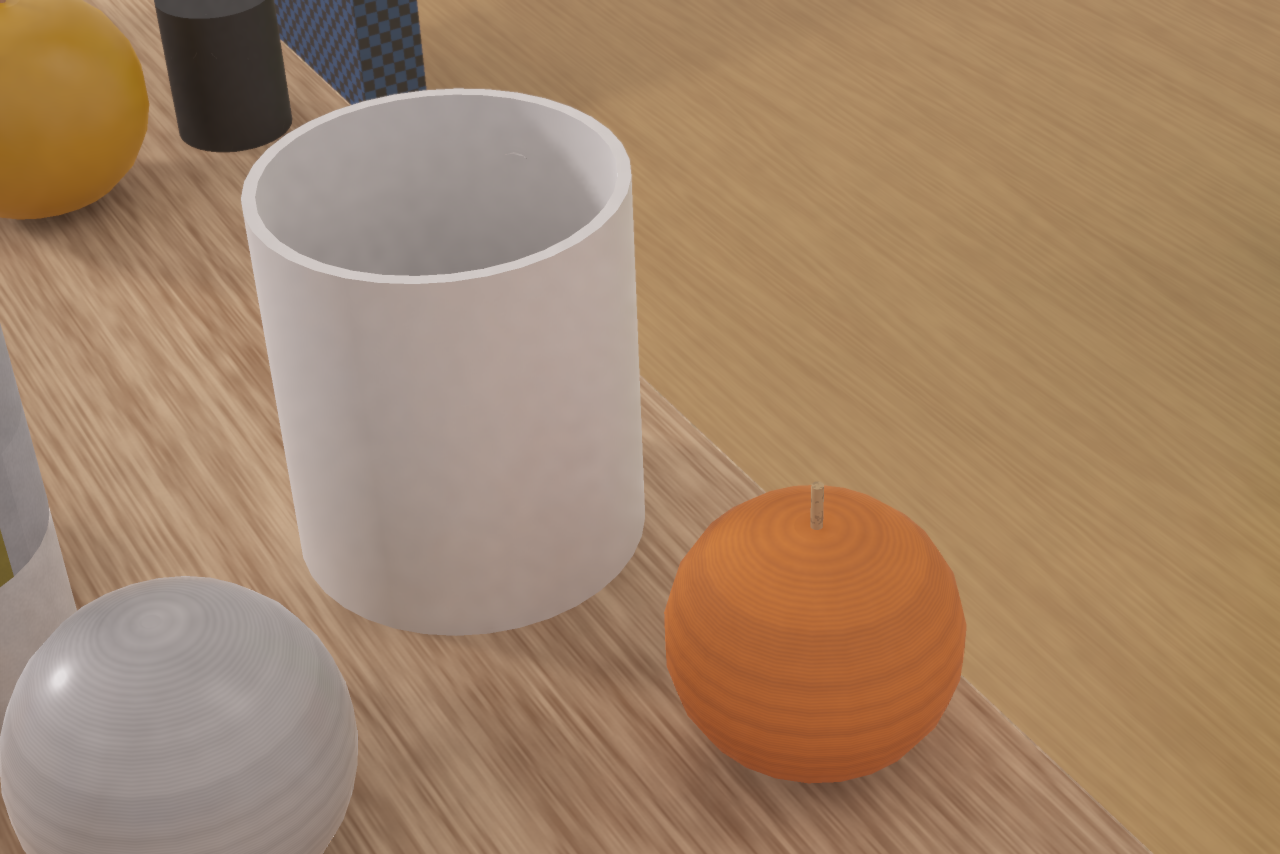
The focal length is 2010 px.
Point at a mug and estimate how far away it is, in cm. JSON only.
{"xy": [455, 380], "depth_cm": 41.4}
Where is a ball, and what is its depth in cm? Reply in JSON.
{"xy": [179, 728], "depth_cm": 35.2}
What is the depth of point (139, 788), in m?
0.350
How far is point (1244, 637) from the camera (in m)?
1.409
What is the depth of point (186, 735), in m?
0.352
